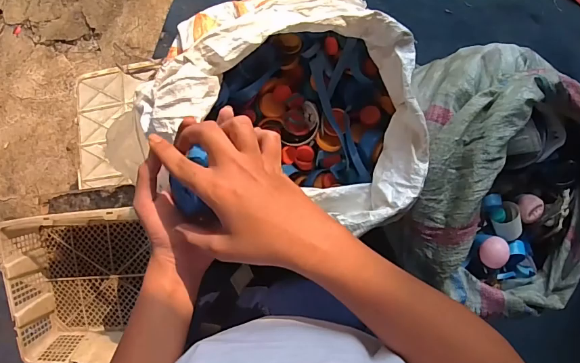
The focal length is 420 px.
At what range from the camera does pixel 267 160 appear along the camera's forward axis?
0.367 meters

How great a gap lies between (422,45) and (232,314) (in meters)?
1.290

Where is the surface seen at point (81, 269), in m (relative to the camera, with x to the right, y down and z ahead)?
(-0.539, 0.206, 0.957)

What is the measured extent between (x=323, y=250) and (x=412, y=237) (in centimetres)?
43.5

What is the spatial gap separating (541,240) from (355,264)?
2.297 ft

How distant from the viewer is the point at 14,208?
1357mm

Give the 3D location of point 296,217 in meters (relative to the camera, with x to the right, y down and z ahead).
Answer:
(0.005, 0.029, 0.330)

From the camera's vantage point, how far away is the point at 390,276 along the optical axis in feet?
1.082

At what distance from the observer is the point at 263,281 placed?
564 mm

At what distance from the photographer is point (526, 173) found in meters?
0.785

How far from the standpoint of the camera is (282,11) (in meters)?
0.475

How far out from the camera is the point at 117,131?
504 mm

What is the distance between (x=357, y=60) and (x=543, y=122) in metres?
0.403

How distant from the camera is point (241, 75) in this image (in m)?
0.573

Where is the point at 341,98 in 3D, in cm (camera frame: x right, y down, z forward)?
(7.3, -12.2, 59.8)

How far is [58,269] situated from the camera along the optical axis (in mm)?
959
